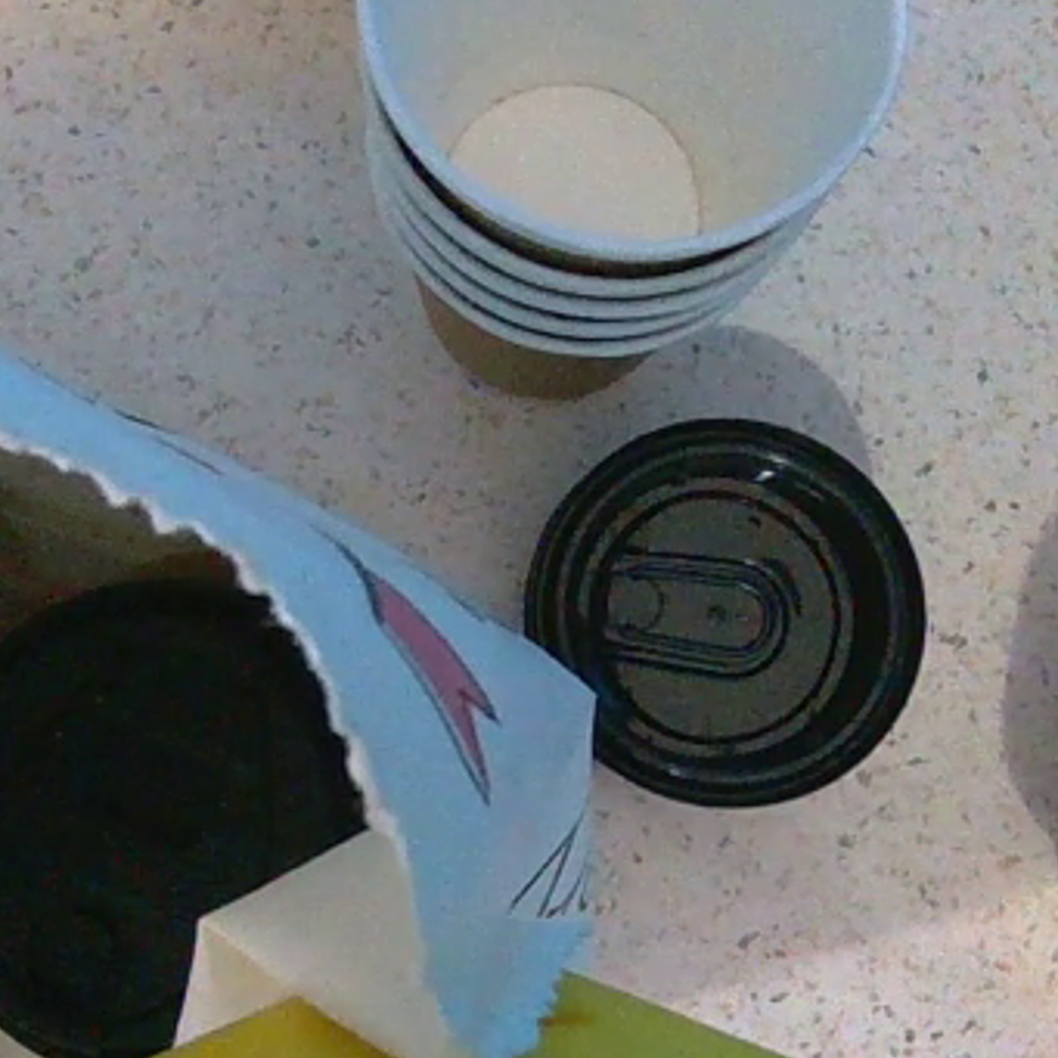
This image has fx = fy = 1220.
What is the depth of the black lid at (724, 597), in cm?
27.8
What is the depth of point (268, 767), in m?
0.20
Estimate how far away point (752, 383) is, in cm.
33.1
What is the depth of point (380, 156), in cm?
21.8
